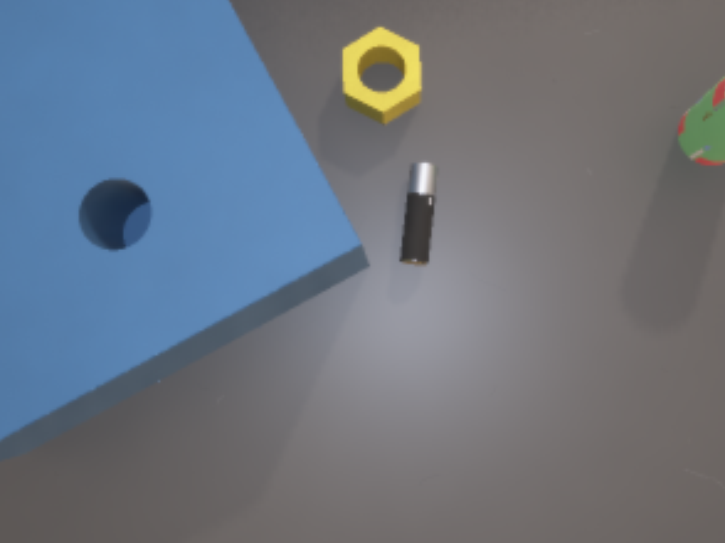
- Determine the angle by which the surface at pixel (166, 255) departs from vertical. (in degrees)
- 90 degrees
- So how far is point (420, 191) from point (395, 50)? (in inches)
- 2.8 inches
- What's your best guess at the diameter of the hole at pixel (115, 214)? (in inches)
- 1.2 inches
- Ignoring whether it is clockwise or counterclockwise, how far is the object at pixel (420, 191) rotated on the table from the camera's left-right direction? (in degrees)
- 83 degrees
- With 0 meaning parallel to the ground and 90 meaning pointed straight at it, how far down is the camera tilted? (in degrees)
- 83 degrees
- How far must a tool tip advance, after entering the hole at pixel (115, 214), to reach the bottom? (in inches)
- 1.8 inches
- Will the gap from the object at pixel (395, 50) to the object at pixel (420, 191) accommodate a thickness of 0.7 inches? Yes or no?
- Yes
